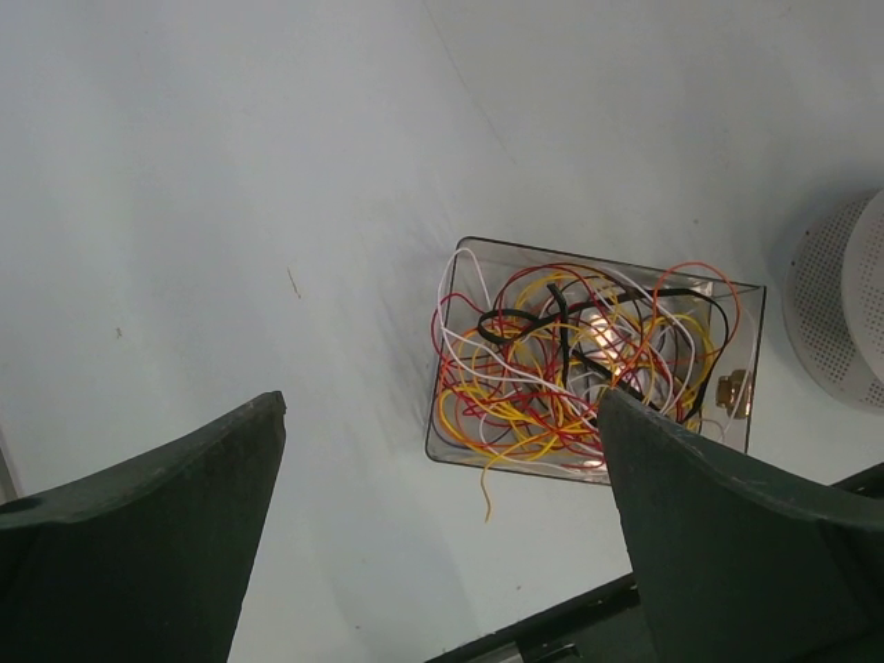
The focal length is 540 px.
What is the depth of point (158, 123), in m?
0.427
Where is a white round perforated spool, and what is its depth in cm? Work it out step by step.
Location: (823, 346)
Edge pixels: (825, 218), (836, 397)
Size in pixels = sqrt((836 - 825)**2 + (397 - 218)**2) = 179 px
Real size ~ 15.0 cm
Depth = focal length * real size / size in pixels = 540 * 15.0 / 179 = 45.3 cm
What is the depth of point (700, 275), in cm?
45.4
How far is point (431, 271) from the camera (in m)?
0.437
